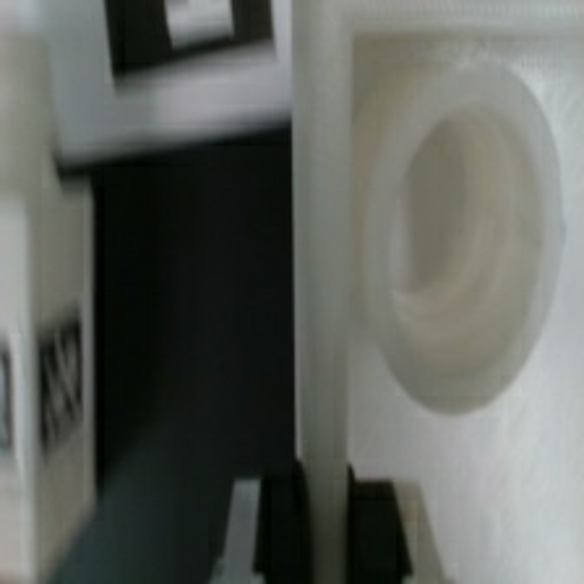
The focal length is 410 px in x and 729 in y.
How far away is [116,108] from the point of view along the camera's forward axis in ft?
0.396

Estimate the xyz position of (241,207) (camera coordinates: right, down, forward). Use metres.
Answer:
(-0.016, -0.013, 0.123)

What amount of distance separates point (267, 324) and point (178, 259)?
0.029 meters

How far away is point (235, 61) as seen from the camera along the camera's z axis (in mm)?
117

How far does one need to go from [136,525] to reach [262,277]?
64mm

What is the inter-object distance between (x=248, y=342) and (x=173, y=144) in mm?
40

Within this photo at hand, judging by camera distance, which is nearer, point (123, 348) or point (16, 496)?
point (16, 496)

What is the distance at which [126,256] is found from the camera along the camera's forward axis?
0.415 feet

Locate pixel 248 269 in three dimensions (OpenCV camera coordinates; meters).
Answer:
(-0.014, -0.003, 0.125)

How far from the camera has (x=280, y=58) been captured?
116 mm

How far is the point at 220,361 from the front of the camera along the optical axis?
12.8 cm

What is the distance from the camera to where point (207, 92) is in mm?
119

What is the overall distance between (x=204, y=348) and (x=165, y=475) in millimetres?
28

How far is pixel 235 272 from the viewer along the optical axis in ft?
0.411

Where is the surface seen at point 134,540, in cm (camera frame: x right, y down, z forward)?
(-5.4, 4.8, 13.8)

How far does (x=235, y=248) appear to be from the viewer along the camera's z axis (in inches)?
4.90

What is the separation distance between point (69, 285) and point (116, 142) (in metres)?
0.028

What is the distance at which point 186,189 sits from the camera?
0.123 meters

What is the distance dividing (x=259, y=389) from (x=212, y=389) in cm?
1.5
